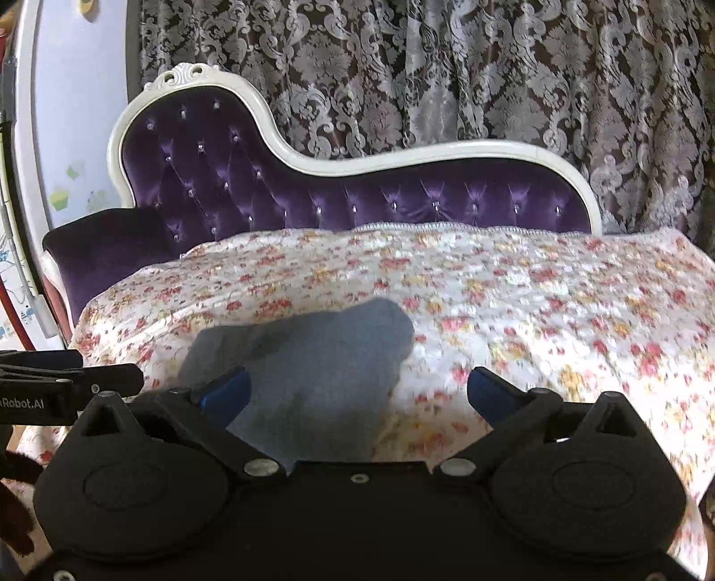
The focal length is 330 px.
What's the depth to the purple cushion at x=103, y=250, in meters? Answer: ~0.574 m.
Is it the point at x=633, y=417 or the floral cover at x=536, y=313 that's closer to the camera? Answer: The point at x=633, y=417.
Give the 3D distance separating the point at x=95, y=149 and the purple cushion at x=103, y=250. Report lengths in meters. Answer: ~0.357 m.
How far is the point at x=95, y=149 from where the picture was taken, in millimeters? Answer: ~641 mm.
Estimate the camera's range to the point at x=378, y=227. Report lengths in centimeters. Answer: ~72.6 cm.
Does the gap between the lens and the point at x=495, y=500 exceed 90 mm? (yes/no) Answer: No.
